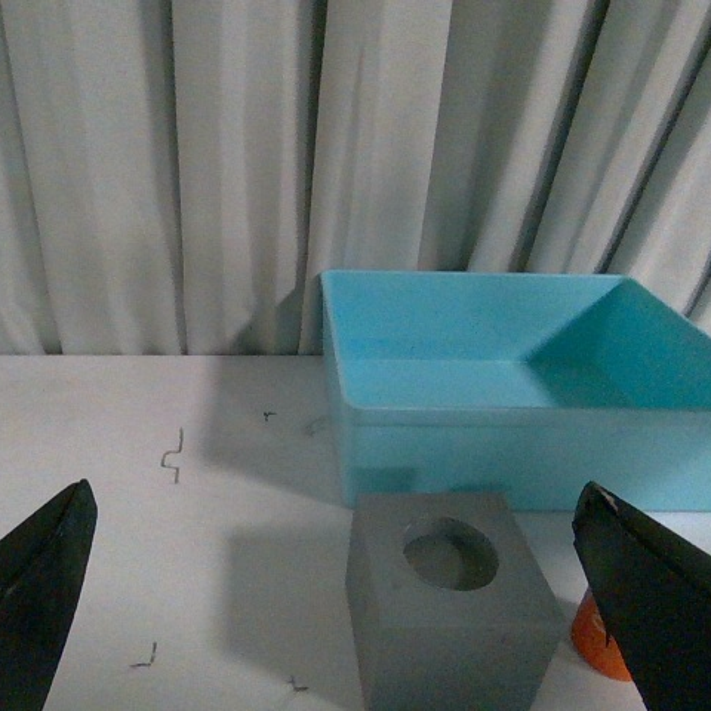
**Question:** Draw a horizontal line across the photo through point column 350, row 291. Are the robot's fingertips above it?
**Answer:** No.

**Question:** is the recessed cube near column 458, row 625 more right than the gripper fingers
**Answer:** yes

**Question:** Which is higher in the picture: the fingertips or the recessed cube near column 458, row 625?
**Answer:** The fingertips.

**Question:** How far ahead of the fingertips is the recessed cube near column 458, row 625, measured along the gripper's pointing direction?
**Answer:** About 10.1 centimetres.

